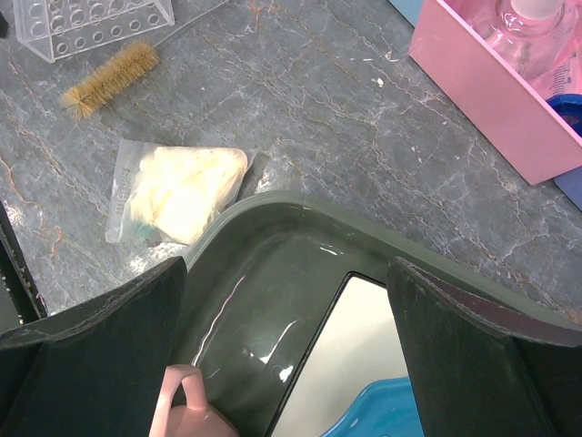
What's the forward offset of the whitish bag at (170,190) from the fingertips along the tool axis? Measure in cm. 12.2 centimetres
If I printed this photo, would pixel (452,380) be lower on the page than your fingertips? yes
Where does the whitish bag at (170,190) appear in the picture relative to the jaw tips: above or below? above
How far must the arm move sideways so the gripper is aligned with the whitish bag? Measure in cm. 9.3 centimetres left
